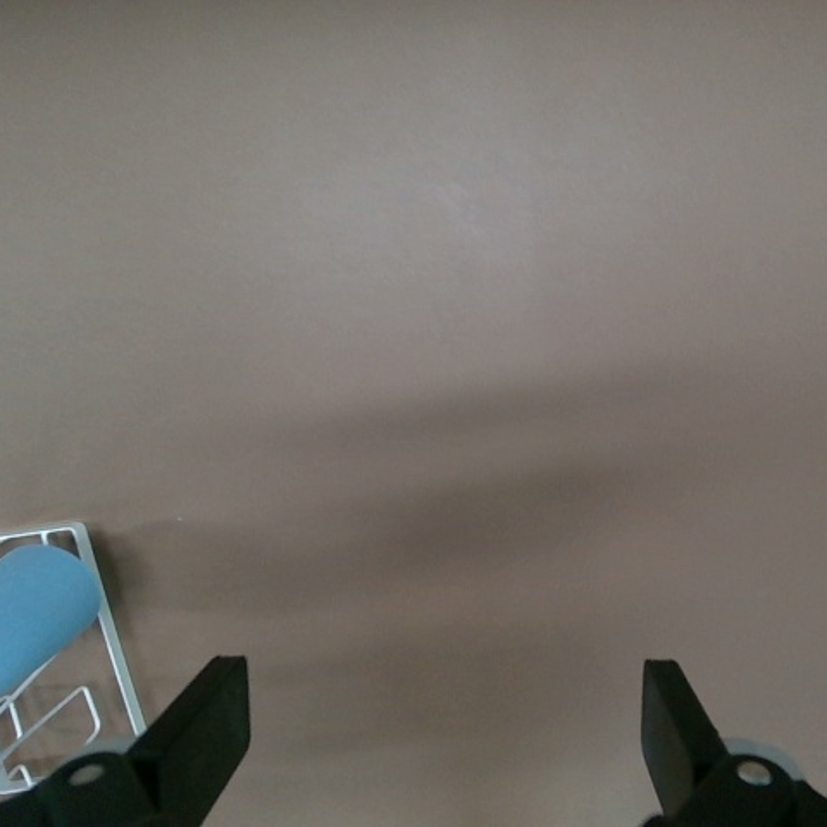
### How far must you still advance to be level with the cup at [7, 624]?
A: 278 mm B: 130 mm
A: 278 mm

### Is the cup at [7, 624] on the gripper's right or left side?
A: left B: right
A: left

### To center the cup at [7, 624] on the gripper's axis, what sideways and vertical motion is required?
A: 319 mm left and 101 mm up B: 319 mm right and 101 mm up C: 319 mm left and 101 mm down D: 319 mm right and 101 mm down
C: 319 mm left and 101 mm down

